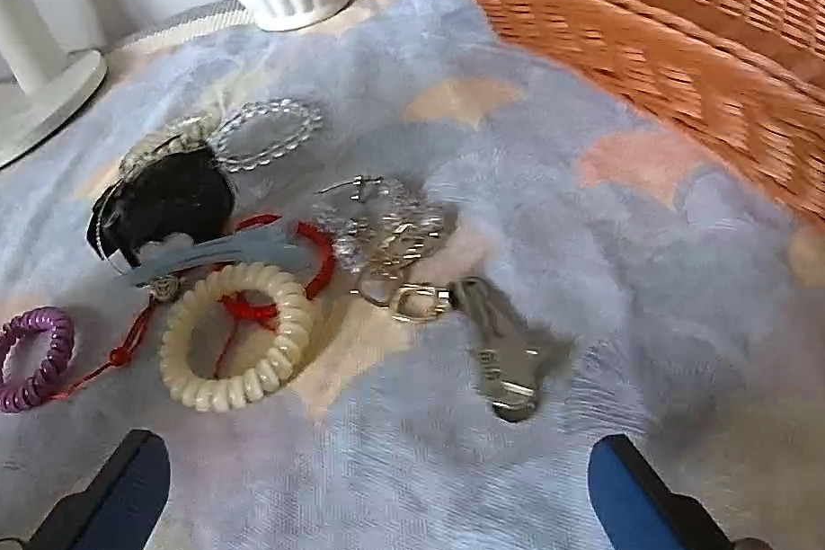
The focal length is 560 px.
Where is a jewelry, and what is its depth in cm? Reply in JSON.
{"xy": [252, 385], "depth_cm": 16.5}
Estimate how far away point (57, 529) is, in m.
0.07
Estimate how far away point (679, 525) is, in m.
0.07
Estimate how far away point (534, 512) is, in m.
0.13
